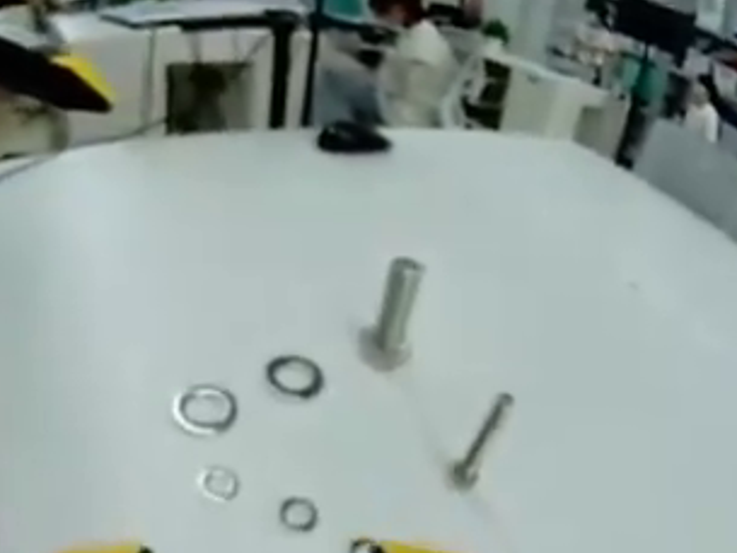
| 3D dist pixel (469, 312) to pixel (22, 532) | 33.1 cm |
| pixel (247, 191) range from camera | 49.8 cm |
| lens-to-pixel (428, 141) distance | 79.6 cm |
| viewer distance to pixel (22, 532) | 16.4 cm |
| pixel (469, 312) depth (from camera) | 39.2 cm |
| depth at pixel (670, 257) | 63.5 cm |
